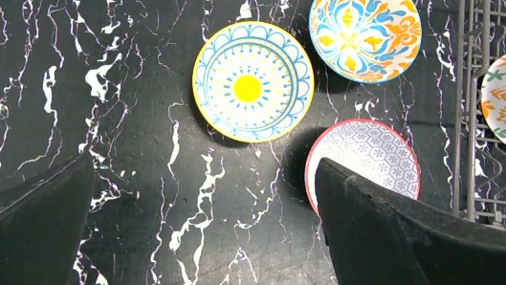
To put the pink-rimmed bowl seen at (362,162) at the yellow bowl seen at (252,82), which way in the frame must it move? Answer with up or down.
up
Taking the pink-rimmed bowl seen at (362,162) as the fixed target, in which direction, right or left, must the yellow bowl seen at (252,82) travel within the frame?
right
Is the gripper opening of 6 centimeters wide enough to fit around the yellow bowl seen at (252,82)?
no
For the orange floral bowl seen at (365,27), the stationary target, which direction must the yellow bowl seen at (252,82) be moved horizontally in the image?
right
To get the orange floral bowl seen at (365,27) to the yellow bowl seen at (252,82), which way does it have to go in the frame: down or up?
down
